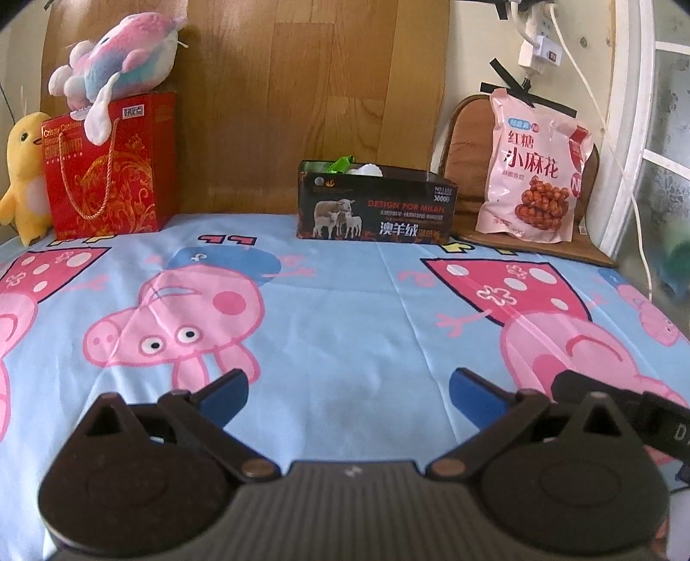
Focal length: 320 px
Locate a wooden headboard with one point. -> column 311, row 86
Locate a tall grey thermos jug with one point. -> tall grey thermos jug not found
